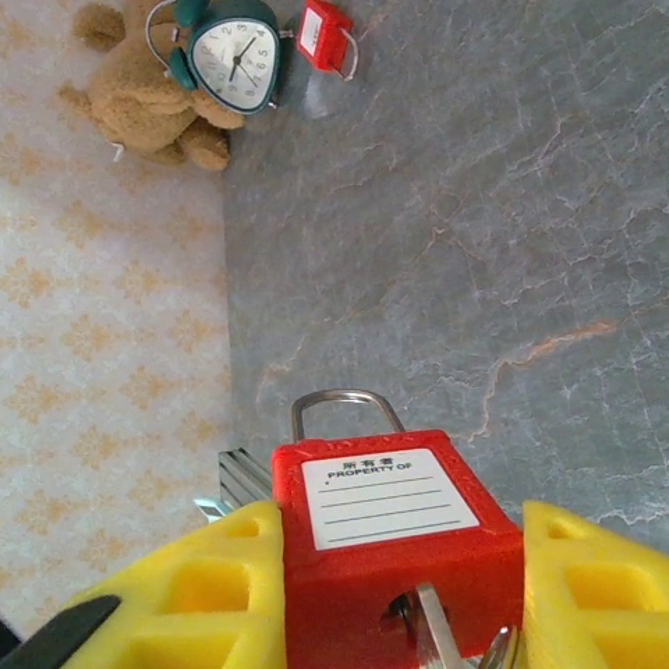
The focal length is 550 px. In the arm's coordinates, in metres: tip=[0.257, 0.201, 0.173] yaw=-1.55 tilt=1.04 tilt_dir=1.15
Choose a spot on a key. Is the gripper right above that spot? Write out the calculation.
Key: pixel (435, 626)
Going straight down, the gripper lands at: (413, 534)
Offset right in the picture ≈ 0.017 m
Offset up in the picture ≈ -0.005 m
Picture right, in the arm's axes = (cos(yaw), sin(yaw)) = (cos(-1.55), sin(-1.55)) = (0.021, -1.000)
Picture up, in the arm's axes = (-sin(yaw), cos(yaw)) = (1.000, 0.021)
Move = offset right * picture right + offset up * picture up = 0.017 * (0.021, -1.000) + (-0.005) * (1.000, 0.021) = (-0.005, -0.017) m
Target = tip + move = (0.257, 0.201) + (-0.005, -0.017) = (0.252, 0.184) m
Length of the move = sqrt((-0.005)^2 + (-0.017)^2) = 0.018 m
Lined up (within 0.02 m)? 0.018 < 0.02, so yes
